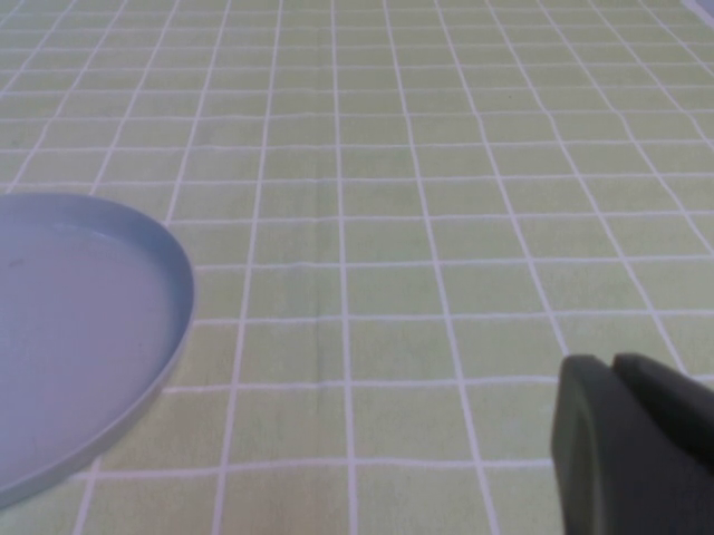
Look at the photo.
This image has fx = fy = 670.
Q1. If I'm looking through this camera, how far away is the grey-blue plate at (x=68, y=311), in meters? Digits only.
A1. 0.328

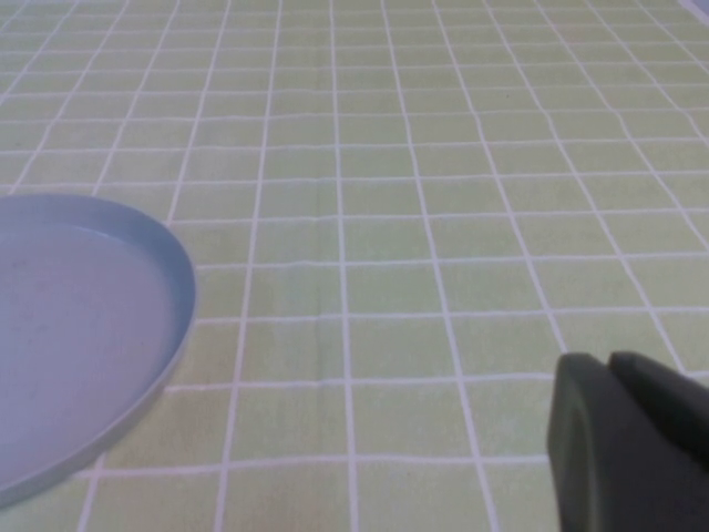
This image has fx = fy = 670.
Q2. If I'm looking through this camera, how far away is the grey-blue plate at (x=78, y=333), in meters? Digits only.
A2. 0.318

